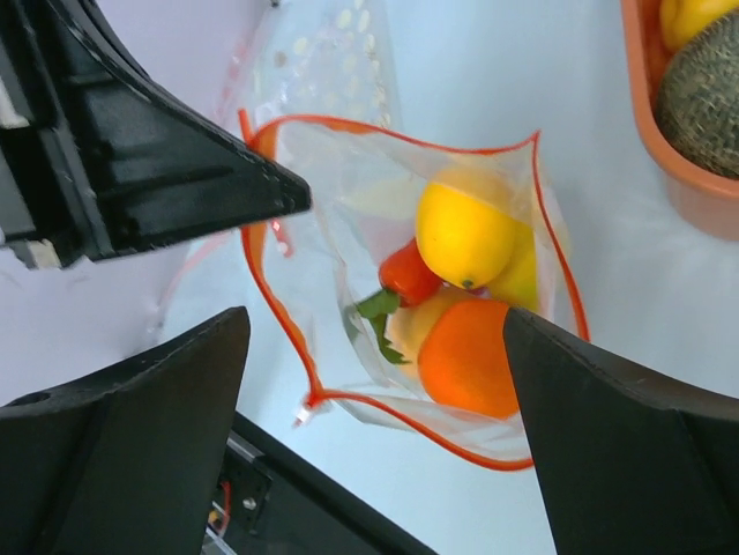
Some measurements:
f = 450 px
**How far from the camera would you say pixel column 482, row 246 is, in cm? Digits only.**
25.2

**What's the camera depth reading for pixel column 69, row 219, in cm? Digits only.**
17.3

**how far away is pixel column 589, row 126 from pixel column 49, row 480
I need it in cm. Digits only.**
51.3

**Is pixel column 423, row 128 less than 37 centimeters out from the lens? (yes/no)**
No.

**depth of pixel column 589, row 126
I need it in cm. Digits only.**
45.9

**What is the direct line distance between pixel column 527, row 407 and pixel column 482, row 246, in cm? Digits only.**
14.0

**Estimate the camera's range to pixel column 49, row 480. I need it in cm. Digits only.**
6.1

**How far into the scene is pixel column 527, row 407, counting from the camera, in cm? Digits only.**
12.4

